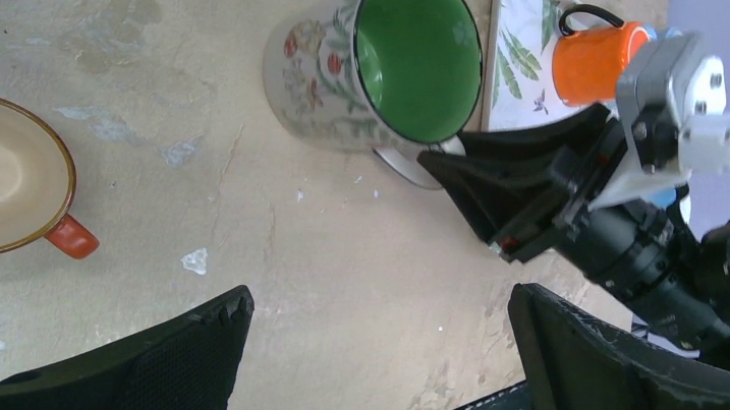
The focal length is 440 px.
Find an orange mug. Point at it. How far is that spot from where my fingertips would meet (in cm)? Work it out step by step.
Where the fingertips would meet: at (389, 294), depth ≈ 14.8 cm
Orange mug: at (594, 53), depth ≈ 48.9 cm
Forward = object depth - fingertip depth = 48.9 - 14.8 = 34.1 cm
Right of the fingertips ≈ 21.2 cm
Down from the fingertips ≈ -21.2 cm
Straight-line distance = √(forward² + right² + down²) = √(34.1² + 21.2² + (-21.2)²) = 45.4 cm
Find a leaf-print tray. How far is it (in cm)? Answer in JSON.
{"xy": [524, 104], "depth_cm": 49.6}
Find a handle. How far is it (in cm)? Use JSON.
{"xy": [71, 238], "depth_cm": 19.7}
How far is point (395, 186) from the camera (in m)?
0.389
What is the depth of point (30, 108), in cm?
21.9
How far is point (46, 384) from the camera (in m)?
0.071
